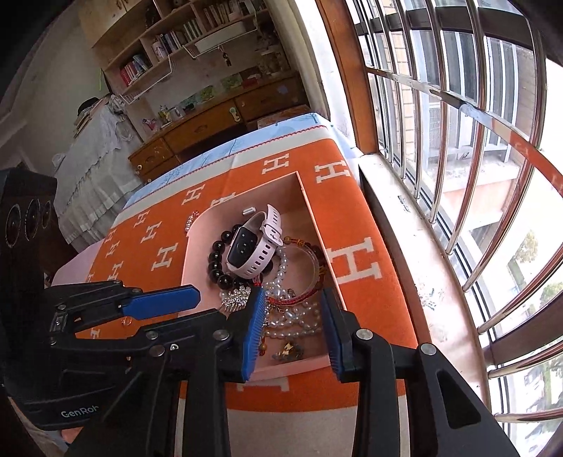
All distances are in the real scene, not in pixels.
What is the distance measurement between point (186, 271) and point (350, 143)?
0.56 meters

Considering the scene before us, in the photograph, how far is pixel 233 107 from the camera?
94.9 cm

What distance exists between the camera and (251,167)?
1.202 ft

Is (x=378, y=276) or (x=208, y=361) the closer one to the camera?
(x=208, y=361)

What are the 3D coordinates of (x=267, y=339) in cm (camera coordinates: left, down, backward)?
(1.9, 7.9, -16.2)

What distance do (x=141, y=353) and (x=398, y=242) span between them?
2.099 feet

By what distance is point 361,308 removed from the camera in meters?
0.16

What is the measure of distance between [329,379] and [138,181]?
1.68 meters

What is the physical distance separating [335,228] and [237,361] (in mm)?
173

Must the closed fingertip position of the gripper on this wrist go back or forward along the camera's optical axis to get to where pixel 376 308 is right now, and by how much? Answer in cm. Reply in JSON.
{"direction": "forward", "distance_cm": 2.4}

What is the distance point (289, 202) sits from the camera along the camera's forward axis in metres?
0.24

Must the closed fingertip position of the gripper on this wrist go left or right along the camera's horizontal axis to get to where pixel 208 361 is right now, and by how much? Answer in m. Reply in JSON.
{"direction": "left", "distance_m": 0.030}

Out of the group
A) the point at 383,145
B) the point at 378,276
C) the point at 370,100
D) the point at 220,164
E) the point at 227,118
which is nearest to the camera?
the point at 378,276

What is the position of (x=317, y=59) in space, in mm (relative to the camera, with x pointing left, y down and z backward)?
(-77, -522, -449)

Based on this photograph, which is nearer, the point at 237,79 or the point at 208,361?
the point at 208,361

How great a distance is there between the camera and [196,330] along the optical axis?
103mm

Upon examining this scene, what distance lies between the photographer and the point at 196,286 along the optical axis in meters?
0.19

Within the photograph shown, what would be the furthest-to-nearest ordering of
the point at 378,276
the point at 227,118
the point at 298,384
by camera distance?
the point at 227,118
the point at 378,276
the point at 298,384

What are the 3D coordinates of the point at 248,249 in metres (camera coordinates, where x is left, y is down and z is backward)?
(0.042, 0.008, -0.212)

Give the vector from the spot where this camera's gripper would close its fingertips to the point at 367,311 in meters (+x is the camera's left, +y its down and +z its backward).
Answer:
(-0.059, 0.018, -0.025)

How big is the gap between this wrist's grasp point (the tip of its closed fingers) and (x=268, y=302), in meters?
0.05

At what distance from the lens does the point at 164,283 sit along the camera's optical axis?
9.97 inches

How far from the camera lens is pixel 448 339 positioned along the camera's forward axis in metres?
0.36

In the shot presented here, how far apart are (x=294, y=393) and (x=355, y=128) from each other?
929 mm

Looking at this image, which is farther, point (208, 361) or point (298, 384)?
point (298, 384)

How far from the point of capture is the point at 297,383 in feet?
0.45

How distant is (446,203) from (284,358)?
2.244 feet
